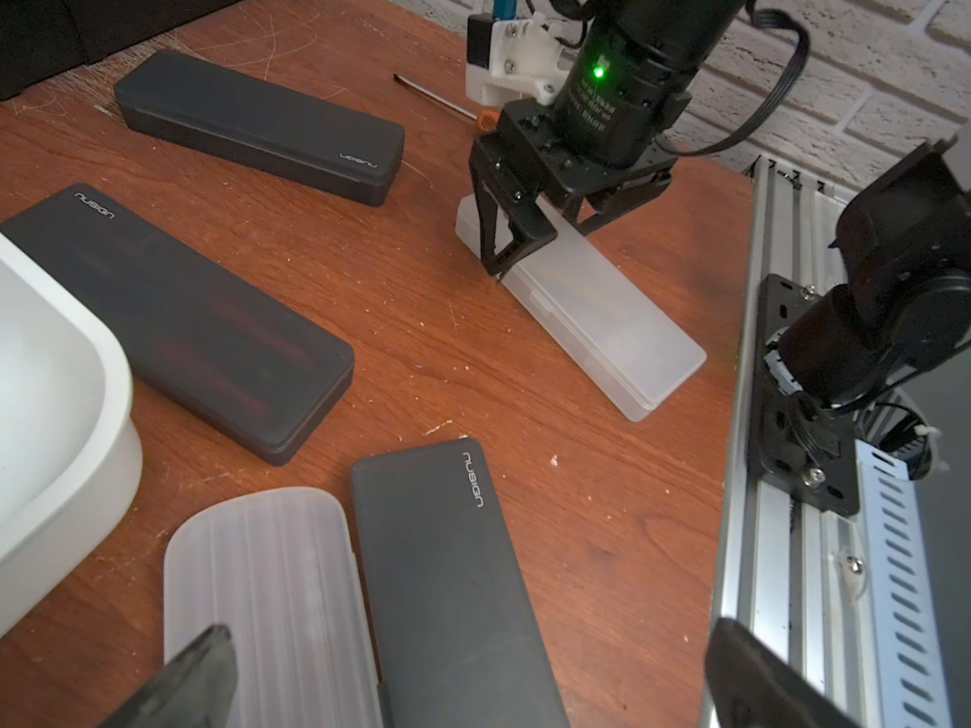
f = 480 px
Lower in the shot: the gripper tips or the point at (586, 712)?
the point at (586, 712)

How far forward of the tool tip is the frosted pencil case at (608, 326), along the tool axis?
238 mm

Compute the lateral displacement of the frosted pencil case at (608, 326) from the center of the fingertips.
90 mm to the right

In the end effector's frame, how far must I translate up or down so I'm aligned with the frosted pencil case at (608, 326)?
36 mm down

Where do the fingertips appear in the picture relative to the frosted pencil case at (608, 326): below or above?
below

